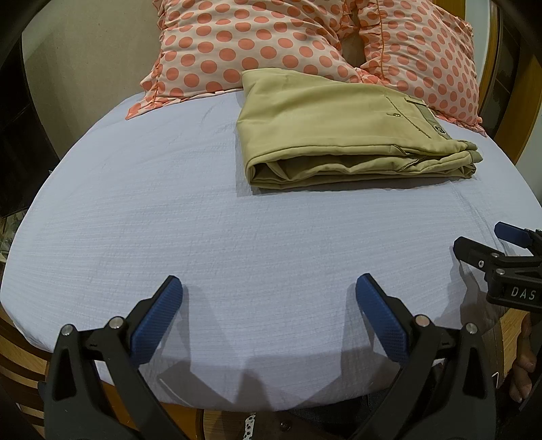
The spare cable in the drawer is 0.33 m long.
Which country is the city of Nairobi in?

Kenya

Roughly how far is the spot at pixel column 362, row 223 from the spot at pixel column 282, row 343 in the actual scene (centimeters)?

10.4

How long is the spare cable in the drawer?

0.33 m

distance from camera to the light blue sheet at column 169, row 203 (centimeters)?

16.3

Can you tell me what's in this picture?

A folded olive-yellow cloth lies on a pale, smooth covered surface with orange-dotted fabric behind it and black gripper fingers at the front.

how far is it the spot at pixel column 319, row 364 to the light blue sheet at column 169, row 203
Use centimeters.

16.2

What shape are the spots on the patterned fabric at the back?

The spots are roughly round.

